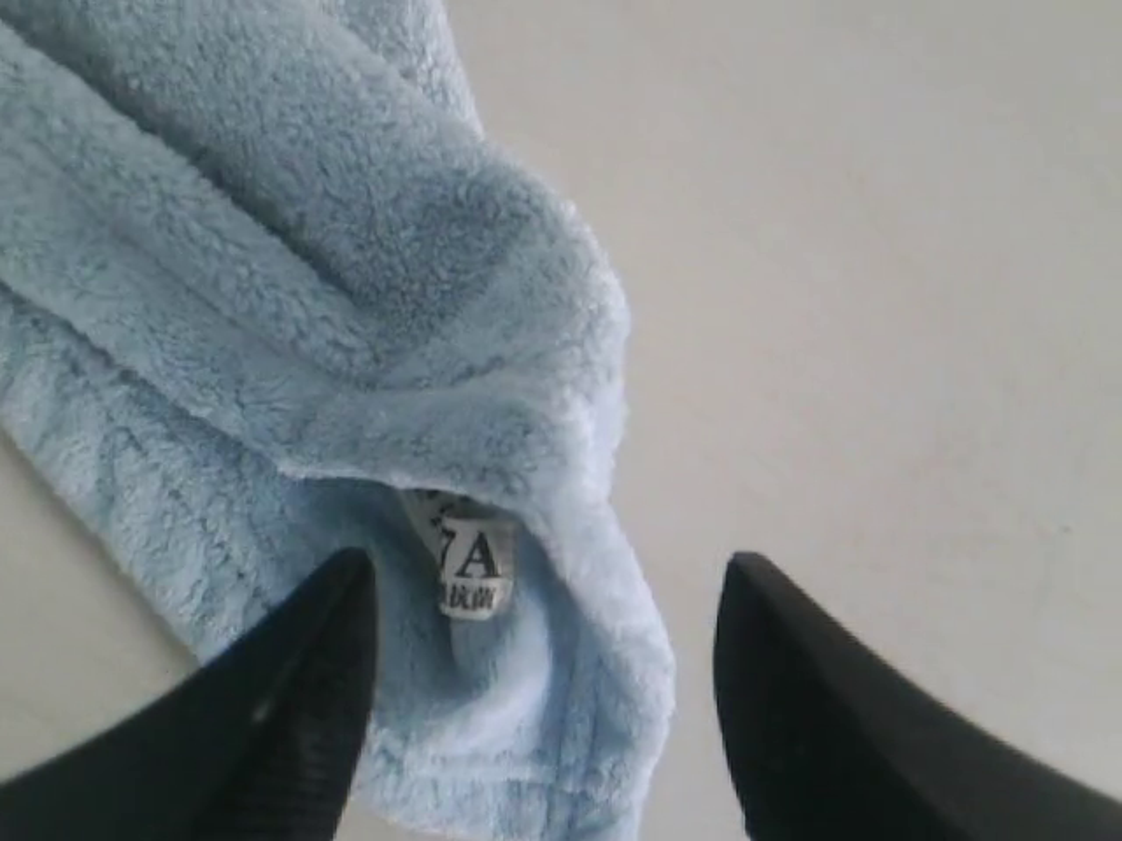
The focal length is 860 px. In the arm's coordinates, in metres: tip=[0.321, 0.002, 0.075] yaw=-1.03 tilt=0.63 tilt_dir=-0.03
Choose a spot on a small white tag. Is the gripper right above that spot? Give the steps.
Small white tag: at (470, 568)
Going straight down, the gripper lands at: (443, 589)
Offset right in the picture: about 0.004 m
Offset up in the picture: about 0.005 m
Picture right, in the arm's axes = (cos(yaw), sin(yaw)) = (cos(-1.03), sin(-1.03)) = (0.515, -0.857)
Picture up, in the arm's axes = (-sin(yaw), cos(yaw)) = (0.857, 0.515)
Move = offset right * picture right + offset up * picture up = 0.004 * (0.515, -0.857) + 0.005 * (0.857, 0.515) = (0.006, -0.001) m
New position = tip + move = (0.321, 0.002) + (0.006, -0.001) = (0.327, 0.001) m
Distance to move = sqrt(0.006^2 + (-0.001)^2) = 0.006 m
Lined up (within 0.02 m)? 0.006 < 0.02, so yes
